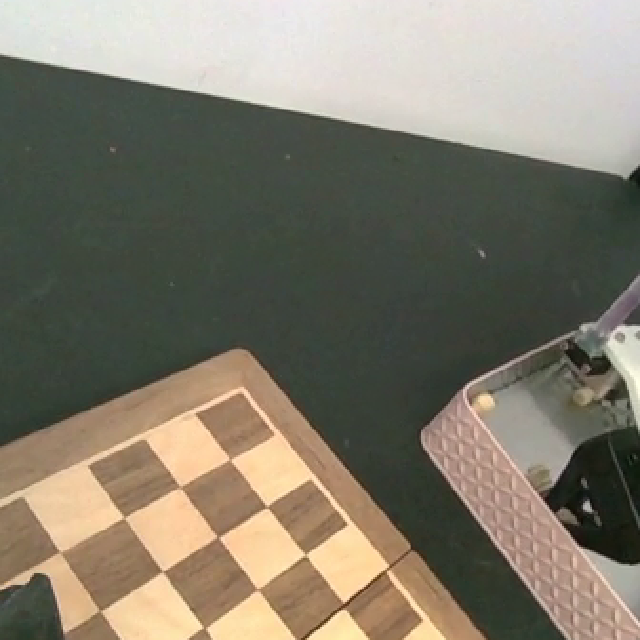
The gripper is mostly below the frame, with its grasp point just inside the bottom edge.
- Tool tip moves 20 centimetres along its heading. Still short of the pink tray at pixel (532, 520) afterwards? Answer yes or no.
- yes
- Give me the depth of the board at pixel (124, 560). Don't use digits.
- thirty-one centimetres
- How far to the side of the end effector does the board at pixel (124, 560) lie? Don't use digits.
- left by ten centimetres
